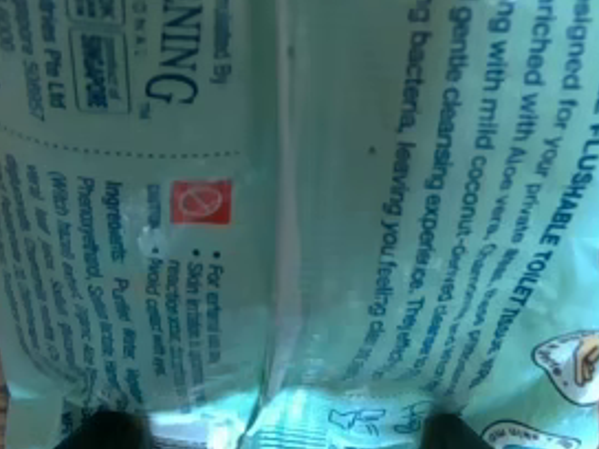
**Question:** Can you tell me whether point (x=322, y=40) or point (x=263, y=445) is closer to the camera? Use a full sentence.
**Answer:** Looking at point (x=322, y=40) and point (x=263, y=445), the camera sits closer to point (x=322, y=40).

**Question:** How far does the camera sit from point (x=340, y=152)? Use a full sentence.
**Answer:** Measured from the camera, point (x=340, y=152) is 7.4 centimetres away.

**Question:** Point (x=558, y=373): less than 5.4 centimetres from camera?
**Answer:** No

